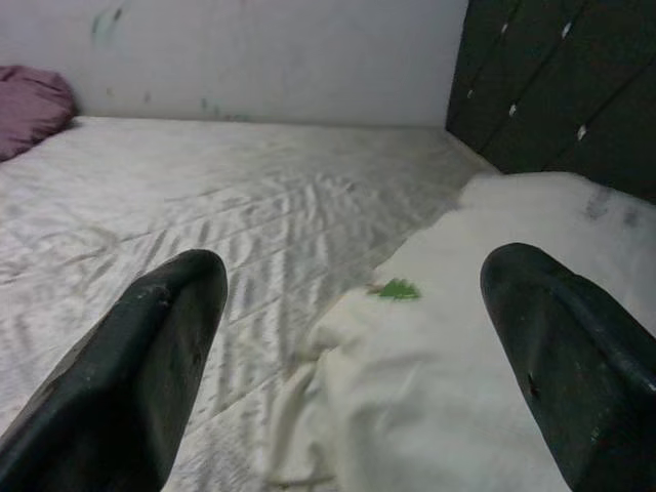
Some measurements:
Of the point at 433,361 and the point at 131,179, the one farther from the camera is the point at 131,179.
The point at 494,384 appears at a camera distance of 30.1 centimetres.
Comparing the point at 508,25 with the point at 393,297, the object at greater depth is the point at 508,25.
